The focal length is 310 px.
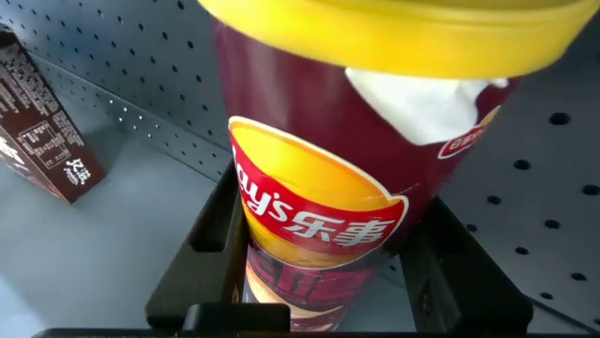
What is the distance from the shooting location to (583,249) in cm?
15.5

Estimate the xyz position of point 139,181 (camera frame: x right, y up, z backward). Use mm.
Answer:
(-170, -16, -329)

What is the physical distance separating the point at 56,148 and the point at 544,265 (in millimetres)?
366

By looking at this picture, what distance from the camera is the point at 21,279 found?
0.849ft

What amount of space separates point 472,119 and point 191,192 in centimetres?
30.8

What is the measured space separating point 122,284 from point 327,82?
0.918ft

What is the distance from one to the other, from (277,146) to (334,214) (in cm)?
2.1

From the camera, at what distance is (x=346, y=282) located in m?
0.10

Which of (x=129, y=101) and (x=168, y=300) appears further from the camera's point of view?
(x=129, y=101)

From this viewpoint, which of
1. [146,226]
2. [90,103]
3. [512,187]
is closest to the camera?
[512,187]

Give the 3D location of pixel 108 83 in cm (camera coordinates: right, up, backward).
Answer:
(-19.5, 8.6, -31.4)

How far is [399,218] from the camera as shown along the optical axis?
7.4 centimetres

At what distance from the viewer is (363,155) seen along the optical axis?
0.06m

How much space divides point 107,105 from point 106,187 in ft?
0.32

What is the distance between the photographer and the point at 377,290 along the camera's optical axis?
0.797 feet

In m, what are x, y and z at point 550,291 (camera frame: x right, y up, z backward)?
(0.153, -0.075, -0.182)

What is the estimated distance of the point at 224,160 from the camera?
11.48 inches

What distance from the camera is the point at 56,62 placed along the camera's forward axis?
1.154 ft

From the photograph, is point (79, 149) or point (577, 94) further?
point (79, 149)

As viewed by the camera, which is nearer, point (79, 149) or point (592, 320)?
point (592, 320)

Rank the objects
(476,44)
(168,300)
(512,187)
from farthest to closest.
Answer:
1. (512,187)
2. (168,300)
3. (476,44)

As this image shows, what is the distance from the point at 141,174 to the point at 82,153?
0.204ft

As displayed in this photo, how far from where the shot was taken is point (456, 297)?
0.228 ft
